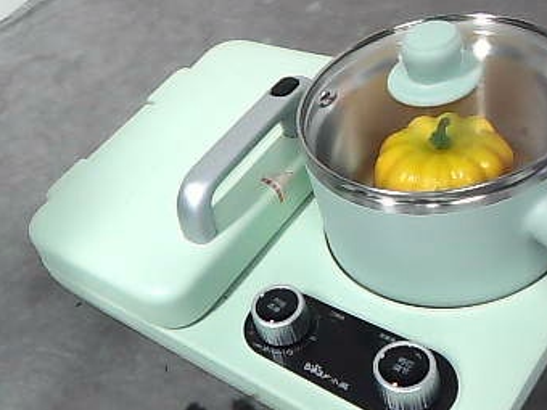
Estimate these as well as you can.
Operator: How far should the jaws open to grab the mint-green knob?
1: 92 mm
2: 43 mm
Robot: 2: 43 mm
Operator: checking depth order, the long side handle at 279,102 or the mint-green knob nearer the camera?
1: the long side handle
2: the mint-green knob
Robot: 2: the mint-green knob
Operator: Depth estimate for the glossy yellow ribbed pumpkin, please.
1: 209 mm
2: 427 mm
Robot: 2: 427 mm
